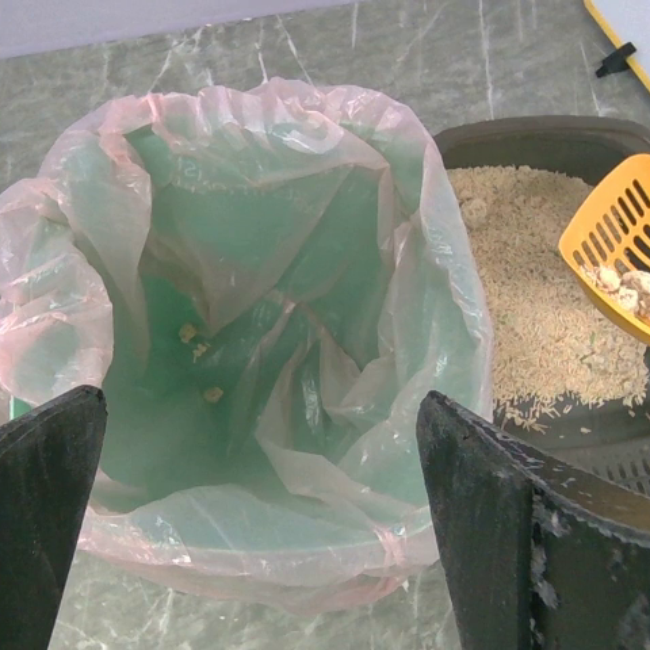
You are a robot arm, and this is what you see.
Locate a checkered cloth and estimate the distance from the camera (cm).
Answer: checkered cloth not found
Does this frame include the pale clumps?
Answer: yes
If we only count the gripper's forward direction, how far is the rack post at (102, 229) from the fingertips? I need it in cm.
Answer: no rack post in view
